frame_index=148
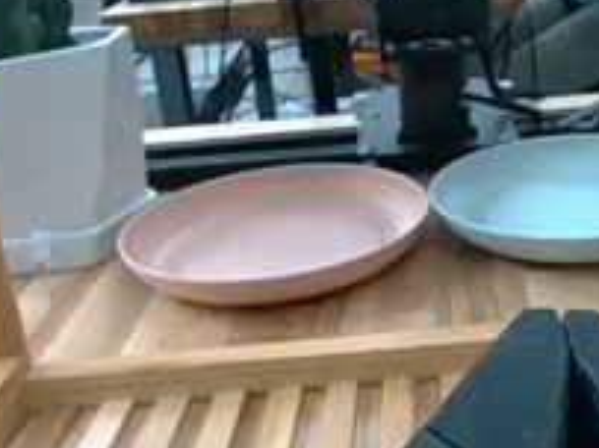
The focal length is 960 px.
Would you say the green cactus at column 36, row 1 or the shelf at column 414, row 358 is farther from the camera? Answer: the green cactus
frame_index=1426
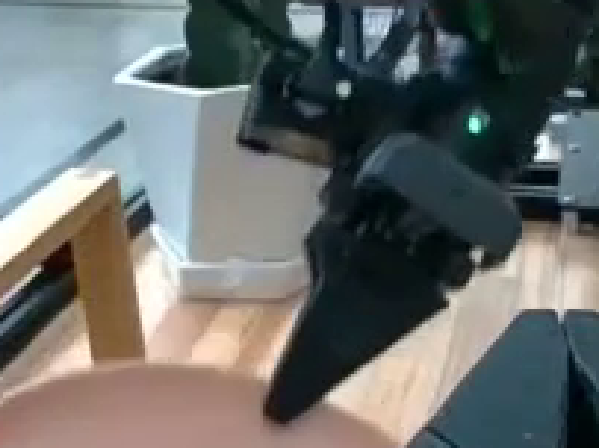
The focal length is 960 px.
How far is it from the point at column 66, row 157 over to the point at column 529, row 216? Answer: 97.2 inches
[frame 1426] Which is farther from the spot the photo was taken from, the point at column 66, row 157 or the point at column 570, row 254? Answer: the point at column 66, row 157
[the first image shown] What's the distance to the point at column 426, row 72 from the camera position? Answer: 28.9 inches
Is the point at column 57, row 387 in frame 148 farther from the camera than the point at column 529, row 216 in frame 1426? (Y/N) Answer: N
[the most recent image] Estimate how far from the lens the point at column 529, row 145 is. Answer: 15.6 inches
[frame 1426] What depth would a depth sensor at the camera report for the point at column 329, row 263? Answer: 14.7 inches
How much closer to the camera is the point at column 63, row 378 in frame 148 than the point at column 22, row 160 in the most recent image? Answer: 99.3 inches
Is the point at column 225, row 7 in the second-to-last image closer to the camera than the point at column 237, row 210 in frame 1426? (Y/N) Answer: N
